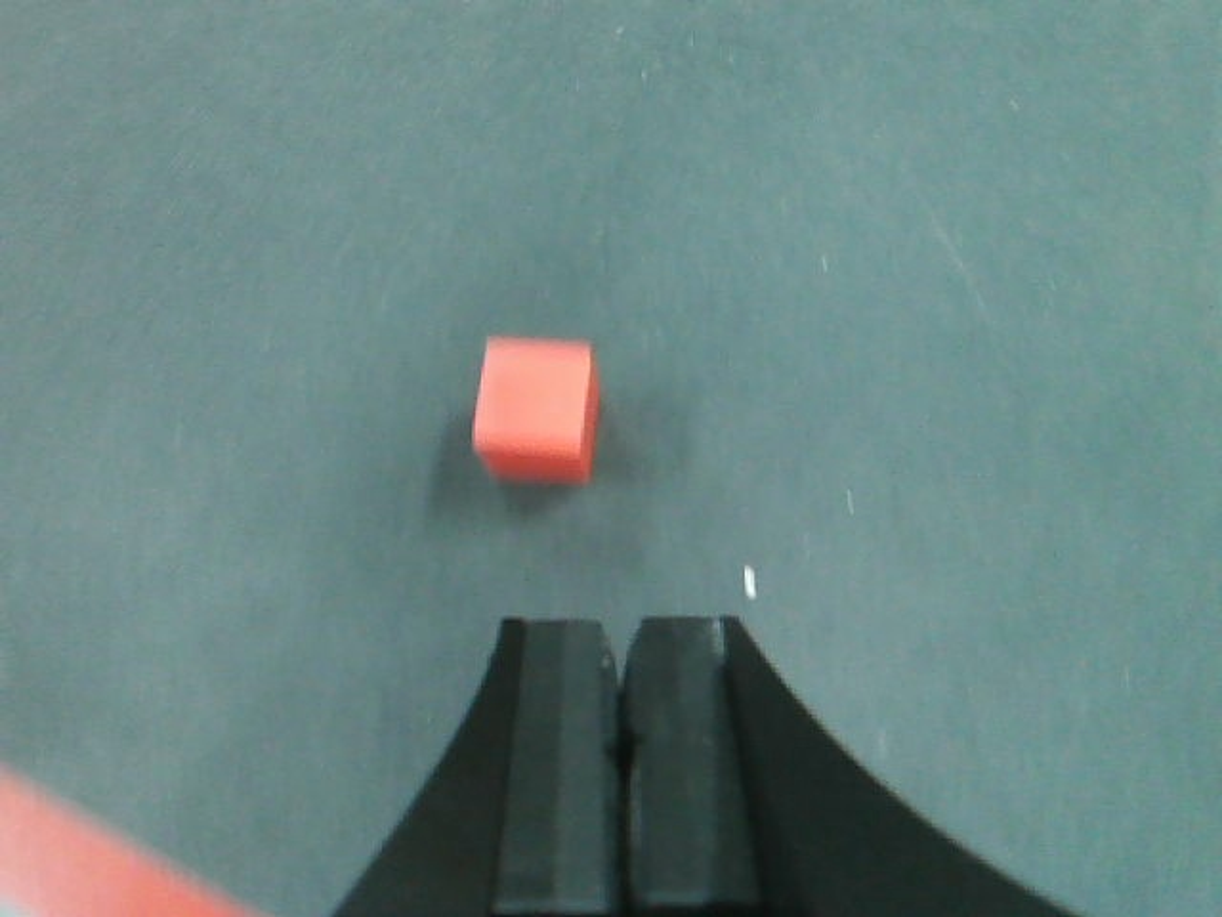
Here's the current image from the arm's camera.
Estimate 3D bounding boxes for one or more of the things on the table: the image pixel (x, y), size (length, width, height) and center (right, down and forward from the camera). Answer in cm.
1. red cube: [535, 419], [4.2, 3.8, 3.3], [-2.3, -1.4, 32.0] cm

